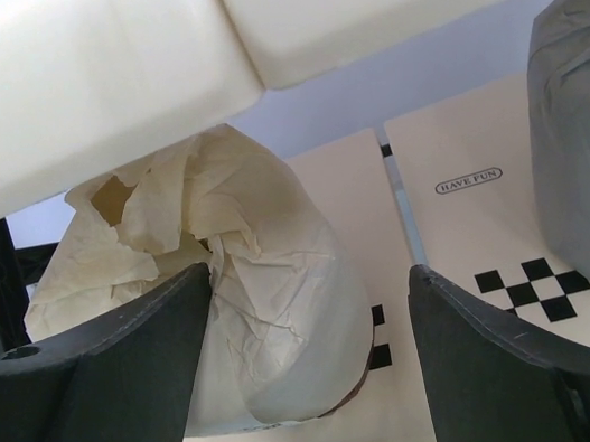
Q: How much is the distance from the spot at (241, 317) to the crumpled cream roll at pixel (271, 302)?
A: Around 1.1 cm, point to point.
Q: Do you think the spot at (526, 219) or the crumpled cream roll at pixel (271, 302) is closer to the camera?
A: Going with the crumpled cream roll at pixel (271, 302).
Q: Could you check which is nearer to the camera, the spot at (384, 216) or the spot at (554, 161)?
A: The spot at (554, 161) is nearer the lens.
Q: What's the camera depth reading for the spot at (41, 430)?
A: 6.0 cm or so.
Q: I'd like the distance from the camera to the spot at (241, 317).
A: The camera is 14.3 cm from the spot at (241, 317).
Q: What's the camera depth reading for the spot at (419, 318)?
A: Somewhere near 13.6 cm.
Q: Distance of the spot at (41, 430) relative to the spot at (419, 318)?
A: My estimate is 10.6 cm.
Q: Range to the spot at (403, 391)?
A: It's 20.7 cm away.
